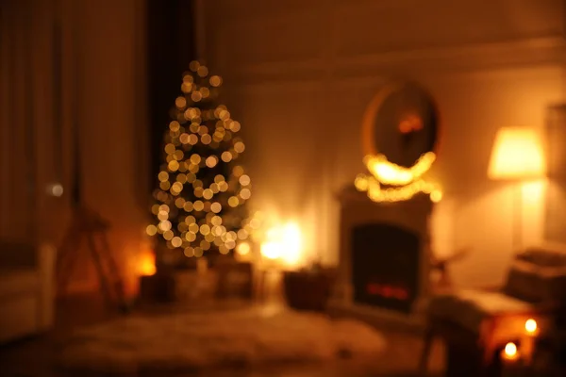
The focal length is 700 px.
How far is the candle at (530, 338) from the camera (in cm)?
413.3
